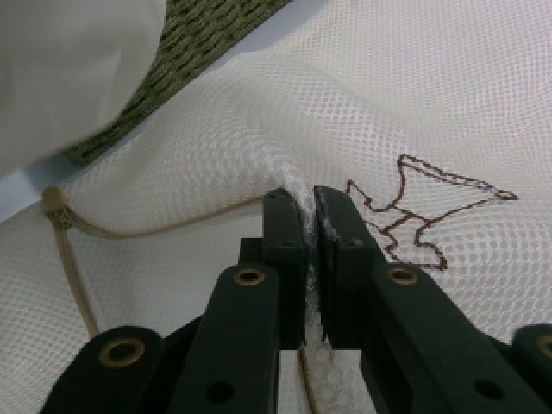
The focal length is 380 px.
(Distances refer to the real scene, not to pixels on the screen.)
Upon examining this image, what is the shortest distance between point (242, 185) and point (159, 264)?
0.248 feet

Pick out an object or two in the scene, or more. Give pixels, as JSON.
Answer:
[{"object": "beige drawstring cord", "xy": [69, 259]}]

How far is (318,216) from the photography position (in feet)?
0.314

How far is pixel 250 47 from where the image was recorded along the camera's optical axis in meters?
0.313

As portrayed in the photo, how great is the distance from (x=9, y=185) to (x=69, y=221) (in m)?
0.158

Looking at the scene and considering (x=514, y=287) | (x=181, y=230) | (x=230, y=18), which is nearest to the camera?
(x=514, y=287)

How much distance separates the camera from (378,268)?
0.075 m

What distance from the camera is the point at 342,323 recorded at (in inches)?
3.21

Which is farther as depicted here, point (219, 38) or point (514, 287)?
point (219, 38)

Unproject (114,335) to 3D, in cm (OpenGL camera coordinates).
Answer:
(-2.6, -2.1, -6.1)

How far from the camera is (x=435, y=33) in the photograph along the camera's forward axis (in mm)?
274

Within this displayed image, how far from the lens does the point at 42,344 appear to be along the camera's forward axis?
0.565ft

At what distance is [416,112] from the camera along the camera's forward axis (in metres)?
0.250

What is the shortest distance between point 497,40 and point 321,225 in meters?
0.251

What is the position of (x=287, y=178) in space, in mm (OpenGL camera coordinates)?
(4, 9, -118)

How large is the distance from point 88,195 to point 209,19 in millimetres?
171

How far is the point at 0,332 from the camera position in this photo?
0.170 meters

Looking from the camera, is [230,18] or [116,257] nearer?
[116,257]
